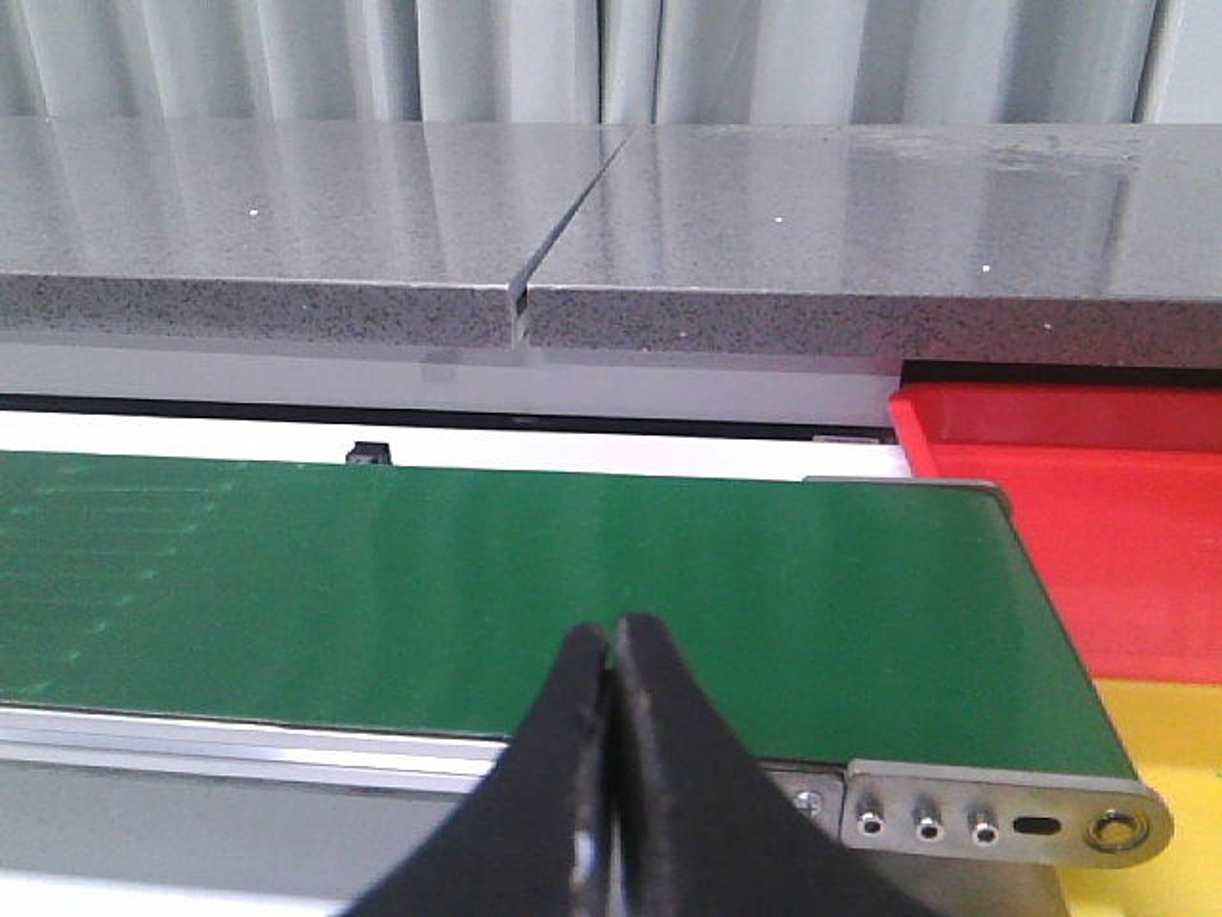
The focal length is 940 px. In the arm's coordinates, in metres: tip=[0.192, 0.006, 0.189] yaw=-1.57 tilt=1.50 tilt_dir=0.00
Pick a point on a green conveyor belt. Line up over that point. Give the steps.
Green conveyor belt: at (850, 619)
Where the gripper would land: below the picture
Error right in the picture ≈ 0.070 m
Error up in the picture ≈ 0.157 m
Picture right, in the arm's axes = (cos(yaw), sin(yaw)) = (cos(-1.57), sin(-1.57)) = (0.001, -1.000)
Picture up, in the arm's axes = (-sin(yaw), cos(yaw)) = (1.000, 0.001)
Move = error right * picture right + error up * picture up = 0.070 * (0.001, -1.000) + 0.157 * (1.000, 0.001) = (0.157, -0.070) m
New position = tip + move = (0.192, 0.006) + (0.157, -0.070) = (0.349, -0.064) m
Distance to move = sqrt(0.157^2 + (-0.070)^2) = 0.172 m
Lined up before moving (within 0.02 m)? 0.172 >= 0.02, so no
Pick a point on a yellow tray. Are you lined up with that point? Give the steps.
Yellow tray: at (1169, 725)
Where the gripper would land: below the picture
Error right in the picture ≈ 0.185 m
Error up in the picture ≈ 0.166 m
Picture right, in the arm's axes = (cos(yaw), sin(yaw)) = (cos(-1.57), sin(-1.57)) = (0.001, -1.000)
Picture up, in the arm's axes = (-sin(yaw), cos(yaw)) = (1.000, 0.001)
Move = error right * picture right + error up * picture up = 0.185 * (0.001, -1.000) + 0.166 * (1.000, 0.001) = (0.166, -0.185) m
New position = tip + move = (0.192, 0.006) + (0.166, -0.185) = (0.358, -0.179) m
Distance to move = sqrt(0.166^2 + (-0.185)^2) = 0.249 m
Lined up (within 0.02 m)? 0.249 >= 0.02, so no
